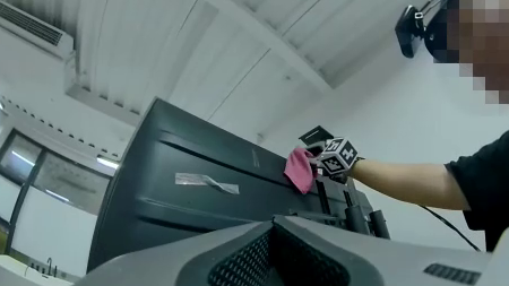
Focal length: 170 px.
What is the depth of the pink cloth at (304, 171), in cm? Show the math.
True span: about 10.5 cm
Edges: (289, 156), (313, 180)
Apparent span = sqrt((313 - 289)^2 + (180 - 156)^2) = 34 px
Depth = focal length * true span / apparent span = 170 * 10.5 / 34 = 52.5 cm
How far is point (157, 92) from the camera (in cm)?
165.7
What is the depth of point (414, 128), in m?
0.950
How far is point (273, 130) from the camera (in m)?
2.149
